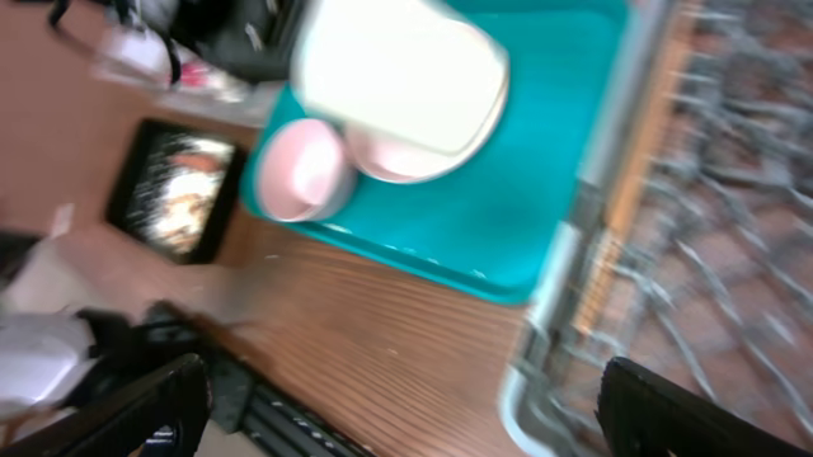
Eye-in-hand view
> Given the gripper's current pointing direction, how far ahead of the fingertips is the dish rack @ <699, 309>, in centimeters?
16.8 centimeters in the pointing direction.
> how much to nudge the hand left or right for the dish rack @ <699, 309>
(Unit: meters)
Approximately 0.209 meters to the right.
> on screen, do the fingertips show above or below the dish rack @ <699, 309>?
In the picture, the fingertips are below the dish rack @ <699, 309>.
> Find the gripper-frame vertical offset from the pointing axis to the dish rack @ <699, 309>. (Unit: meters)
Shift 0.102 meters down.
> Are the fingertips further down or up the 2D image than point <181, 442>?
In the 2D image, the fingertips appear further up.
